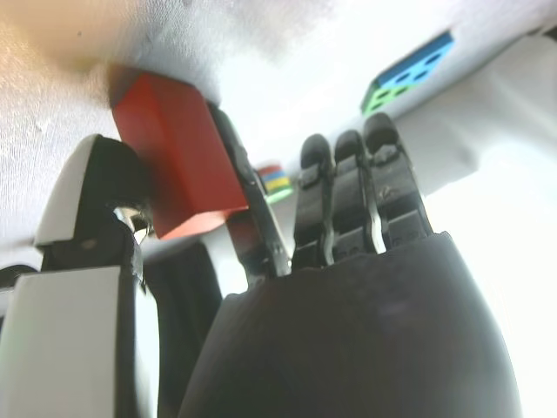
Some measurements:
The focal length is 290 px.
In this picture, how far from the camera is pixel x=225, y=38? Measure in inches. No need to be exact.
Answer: Roughly 4 in from the viewpoint.
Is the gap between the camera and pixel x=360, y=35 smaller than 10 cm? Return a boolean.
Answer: false
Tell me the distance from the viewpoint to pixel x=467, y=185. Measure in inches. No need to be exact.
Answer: I'd say 13 in.
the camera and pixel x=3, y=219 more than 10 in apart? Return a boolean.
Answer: false
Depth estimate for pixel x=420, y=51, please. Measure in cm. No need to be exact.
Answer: Roughly 19 cm from the viewpoint.
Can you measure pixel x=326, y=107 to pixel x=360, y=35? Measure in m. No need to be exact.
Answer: 0.08 m or so.
